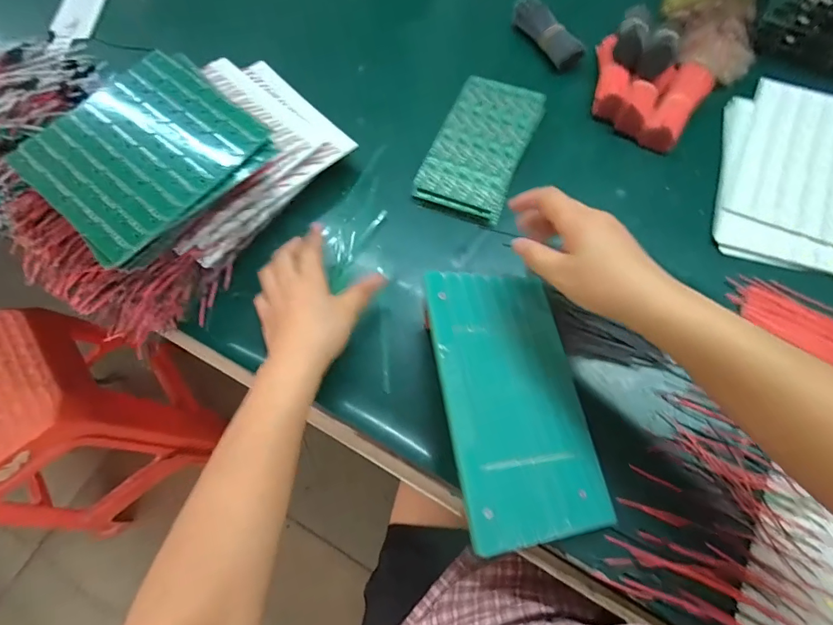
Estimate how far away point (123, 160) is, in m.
0.445
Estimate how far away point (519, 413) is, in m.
0.384
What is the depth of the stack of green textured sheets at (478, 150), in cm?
53.6
